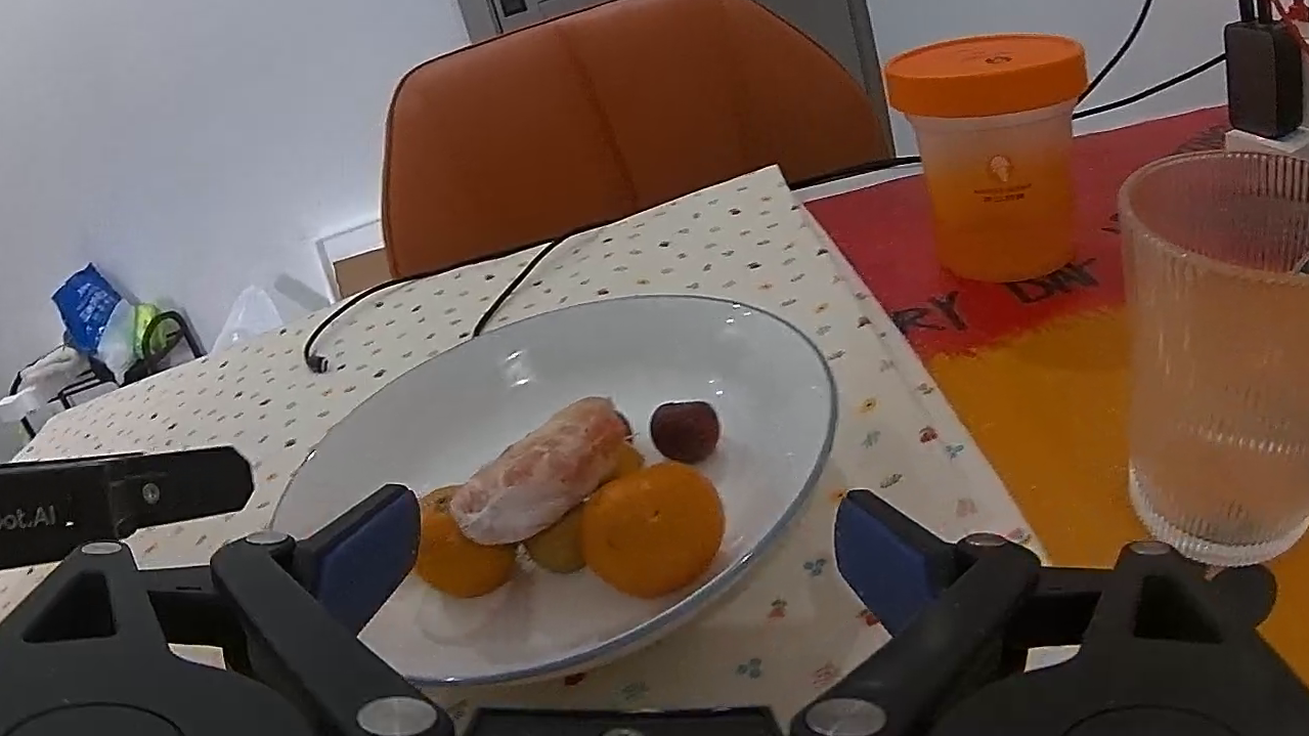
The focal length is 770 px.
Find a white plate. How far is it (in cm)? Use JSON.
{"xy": [767, 354], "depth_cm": 28.9}
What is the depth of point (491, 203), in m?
0.66
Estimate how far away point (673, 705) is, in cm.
19.5
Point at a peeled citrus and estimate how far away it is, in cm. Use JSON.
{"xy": [547, 469], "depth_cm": 22.8}
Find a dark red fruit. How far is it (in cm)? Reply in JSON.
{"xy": [685, 428], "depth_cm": 27.4}
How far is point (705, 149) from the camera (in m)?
0.74
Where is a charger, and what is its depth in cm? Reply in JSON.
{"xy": [1263, 78], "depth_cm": 31.7}
